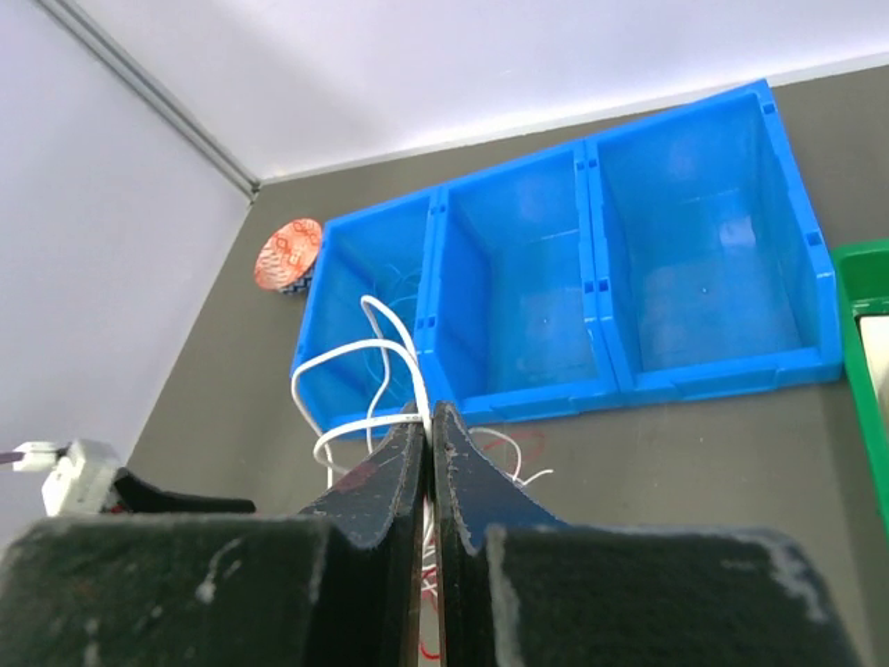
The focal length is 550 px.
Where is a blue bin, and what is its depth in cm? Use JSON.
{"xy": [717, 284], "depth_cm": 49.6}
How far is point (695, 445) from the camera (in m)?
0.442
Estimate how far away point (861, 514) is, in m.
0.371
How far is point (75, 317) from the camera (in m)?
0.789
